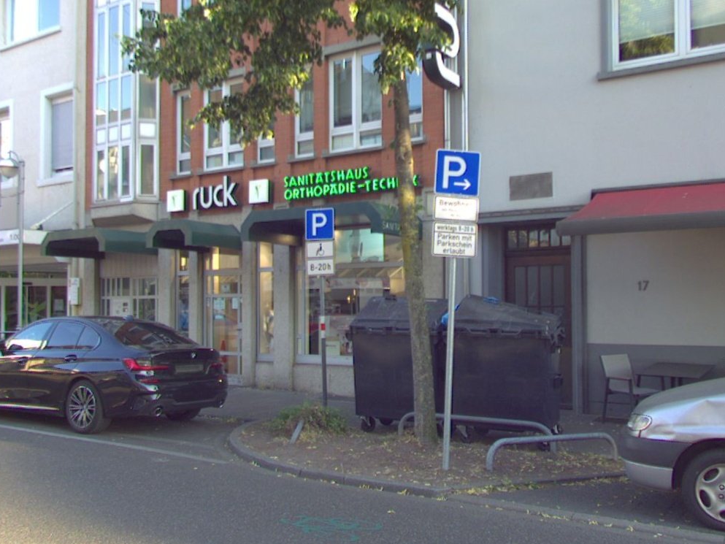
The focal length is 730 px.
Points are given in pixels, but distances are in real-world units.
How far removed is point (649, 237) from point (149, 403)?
6714mm

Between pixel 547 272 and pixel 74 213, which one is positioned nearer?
pixel 547 272

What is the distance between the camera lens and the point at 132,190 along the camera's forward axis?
14571 mm

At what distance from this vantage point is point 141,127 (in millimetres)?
14669

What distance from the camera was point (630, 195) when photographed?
372 inches

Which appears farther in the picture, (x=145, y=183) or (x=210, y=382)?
(x=145, y=183)

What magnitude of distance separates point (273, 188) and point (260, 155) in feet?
2.63

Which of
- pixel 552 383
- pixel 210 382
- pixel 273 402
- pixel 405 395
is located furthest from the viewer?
pixel 273 402

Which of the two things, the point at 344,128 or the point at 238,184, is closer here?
the point at 344,128

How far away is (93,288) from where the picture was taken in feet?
51.4

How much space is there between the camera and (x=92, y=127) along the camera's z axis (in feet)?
51.9

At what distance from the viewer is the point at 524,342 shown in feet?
23.0

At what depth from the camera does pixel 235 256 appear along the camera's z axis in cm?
1609

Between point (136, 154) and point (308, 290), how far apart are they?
4668 mm

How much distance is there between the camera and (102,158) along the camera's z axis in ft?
52.0

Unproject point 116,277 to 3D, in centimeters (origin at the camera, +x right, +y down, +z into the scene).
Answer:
(-528, 10, 1547)

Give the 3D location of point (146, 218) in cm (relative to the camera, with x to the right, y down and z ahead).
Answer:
(-436, -104, 1459)

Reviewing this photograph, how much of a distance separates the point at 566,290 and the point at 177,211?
7586 mm

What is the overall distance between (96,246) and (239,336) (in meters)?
3.57

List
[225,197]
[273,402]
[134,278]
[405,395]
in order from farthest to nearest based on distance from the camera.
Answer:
[134,278] → [225,197] → [273,402] → [405,395]

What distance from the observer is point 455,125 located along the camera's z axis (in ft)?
37.2

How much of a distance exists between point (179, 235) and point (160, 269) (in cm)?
157

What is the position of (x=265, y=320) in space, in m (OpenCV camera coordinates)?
(-1.81, 0.89, 13.55)
